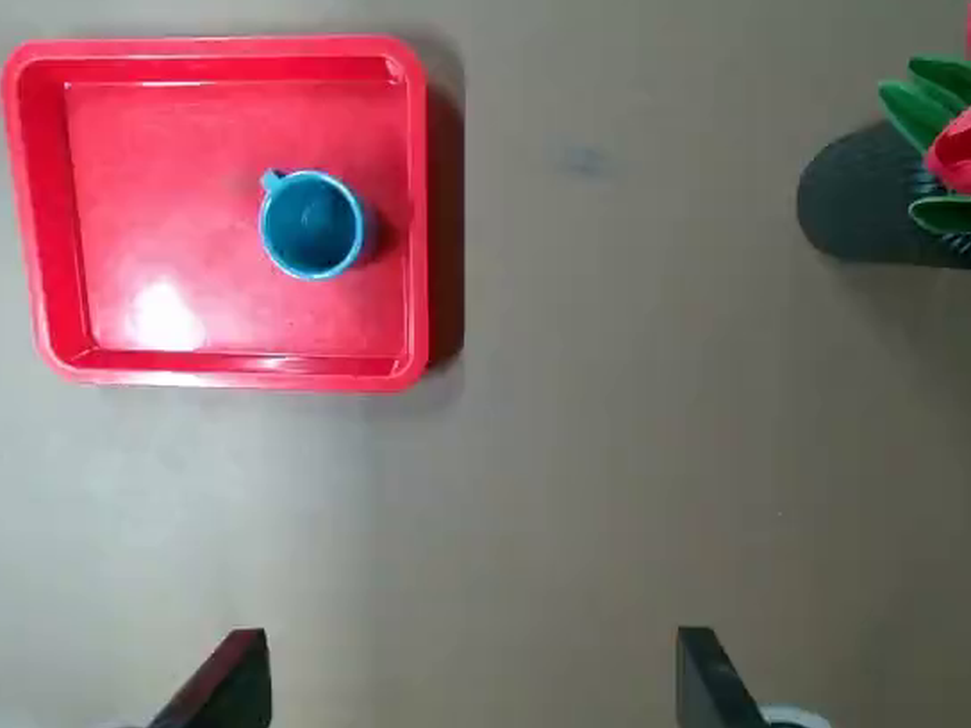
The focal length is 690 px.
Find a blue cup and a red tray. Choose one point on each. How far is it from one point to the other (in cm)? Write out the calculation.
Blue cup: pixel (313, 220), depth ≈ 54.4 cm
Red tray: pixel (143, 140), depth ≈ 55.4 cm
Gap in the image plane ≈ 15.7 cm
Depth gap = 55.4 - 54.4 = 1.0 cm
Distance = sqrt(gap in the image plane^2 + depth gap^2) = sqrt(15.7^2 + 1.0^2) = 15.7 cm
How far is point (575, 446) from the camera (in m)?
0.577
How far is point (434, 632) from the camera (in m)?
0.624
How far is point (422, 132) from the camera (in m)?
0.505
